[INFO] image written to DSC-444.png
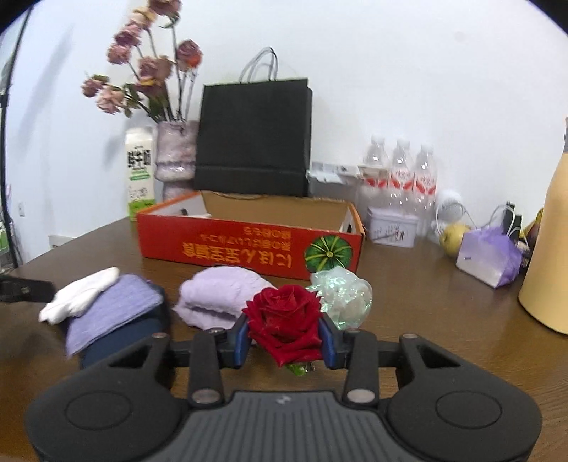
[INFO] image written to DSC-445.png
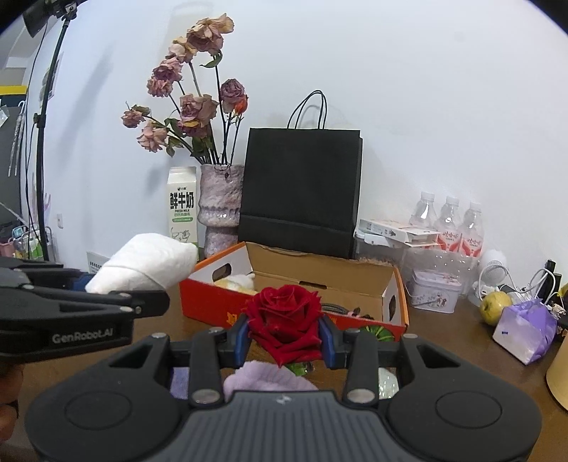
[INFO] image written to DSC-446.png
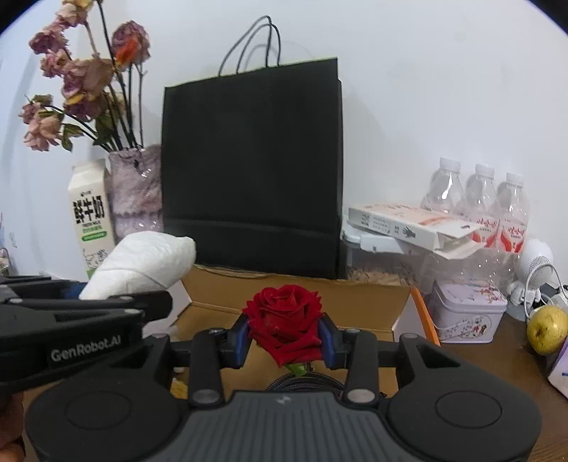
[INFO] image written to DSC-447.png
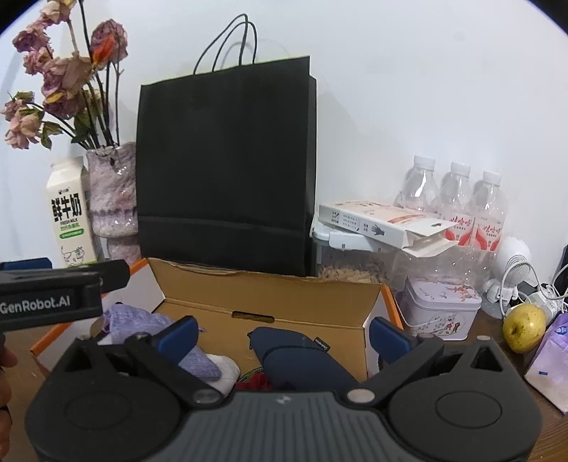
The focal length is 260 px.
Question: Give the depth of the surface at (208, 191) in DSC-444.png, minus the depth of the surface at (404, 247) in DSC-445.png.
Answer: 3.0 in

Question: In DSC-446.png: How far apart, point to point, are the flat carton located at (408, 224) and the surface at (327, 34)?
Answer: around 12.7 in

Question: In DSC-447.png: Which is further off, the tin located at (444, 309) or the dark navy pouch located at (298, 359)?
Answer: the tin

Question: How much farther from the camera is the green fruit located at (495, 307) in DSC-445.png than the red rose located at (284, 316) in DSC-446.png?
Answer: 9.7 in

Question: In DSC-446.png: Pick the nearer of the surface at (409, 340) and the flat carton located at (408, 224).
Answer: the surface at (409, 340)

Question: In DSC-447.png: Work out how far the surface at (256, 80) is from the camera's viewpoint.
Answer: around 9.8 in

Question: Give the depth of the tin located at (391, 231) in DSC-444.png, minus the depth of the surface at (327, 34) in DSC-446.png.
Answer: 8.0 in

